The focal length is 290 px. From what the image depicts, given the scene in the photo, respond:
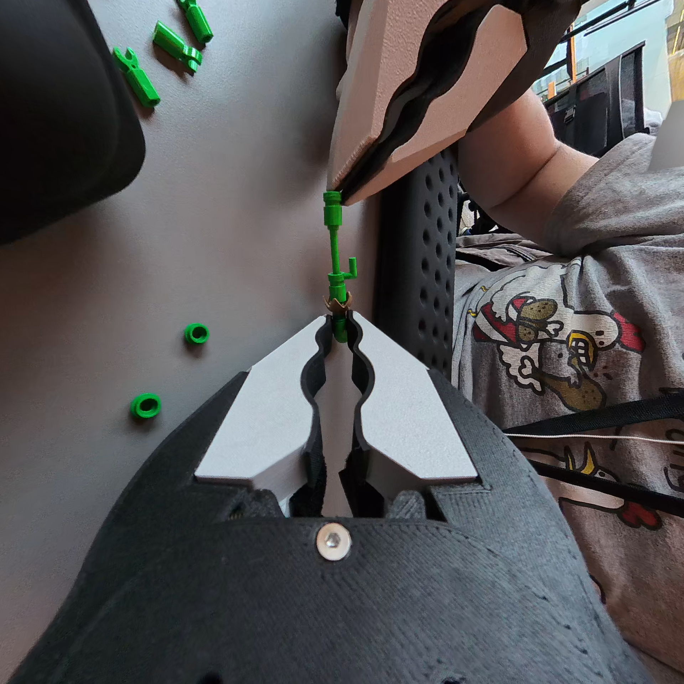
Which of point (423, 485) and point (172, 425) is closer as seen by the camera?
point (423, 485)

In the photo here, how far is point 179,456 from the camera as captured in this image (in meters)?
0.069

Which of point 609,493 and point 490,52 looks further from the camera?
point 609,493

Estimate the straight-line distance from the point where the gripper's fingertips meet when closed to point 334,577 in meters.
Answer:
0.119

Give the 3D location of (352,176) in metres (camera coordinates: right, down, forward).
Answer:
(0.004, -0.071, 0.123)

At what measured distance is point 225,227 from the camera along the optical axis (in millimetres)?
113

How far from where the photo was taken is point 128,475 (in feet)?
0.287

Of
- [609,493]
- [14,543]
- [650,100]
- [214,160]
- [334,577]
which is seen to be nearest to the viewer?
[334,577]

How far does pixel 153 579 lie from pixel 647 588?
317 mm

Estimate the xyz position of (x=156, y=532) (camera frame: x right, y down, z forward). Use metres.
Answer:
(-0.036, 0.037, 0.055)

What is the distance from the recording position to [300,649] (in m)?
0.039

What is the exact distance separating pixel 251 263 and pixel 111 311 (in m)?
0.053

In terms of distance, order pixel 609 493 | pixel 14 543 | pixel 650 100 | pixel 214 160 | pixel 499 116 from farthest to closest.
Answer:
1. pixel 650 100
2. pixel 499 116
3. pixel 609 493
4. pixel 214 160
5. pixel 14 543

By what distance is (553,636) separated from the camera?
4.0 centimetres

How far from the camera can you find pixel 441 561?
0.156 ft

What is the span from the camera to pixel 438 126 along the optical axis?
0.119 metres

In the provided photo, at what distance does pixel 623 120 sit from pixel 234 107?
1.689 meters

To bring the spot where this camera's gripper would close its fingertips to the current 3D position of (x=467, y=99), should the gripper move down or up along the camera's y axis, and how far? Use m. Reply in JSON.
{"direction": "up", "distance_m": 0.087}

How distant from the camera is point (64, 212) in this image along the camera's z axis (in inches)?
2.44

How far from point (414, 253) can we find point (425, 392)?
0.412ft

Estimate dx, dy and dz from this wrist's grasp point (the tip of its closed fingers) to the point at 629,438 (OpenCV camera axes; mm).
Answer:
(205, 83, 51)

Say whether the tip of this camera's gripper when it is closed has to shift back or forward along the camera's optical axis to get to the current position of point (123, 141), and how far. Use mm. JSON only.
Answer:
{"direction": "back", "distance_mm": 88}

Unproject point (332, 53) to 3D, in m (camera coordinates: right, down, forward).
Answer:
(-0.005, -0.166, 0.165)

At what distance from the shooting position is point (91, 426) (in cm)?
8.1

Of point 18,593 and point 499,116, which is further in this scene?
point 499,116

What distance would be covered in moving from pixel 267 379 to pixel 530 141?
35.5 cm

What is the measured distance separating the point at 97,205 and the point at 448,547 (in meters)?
0.122
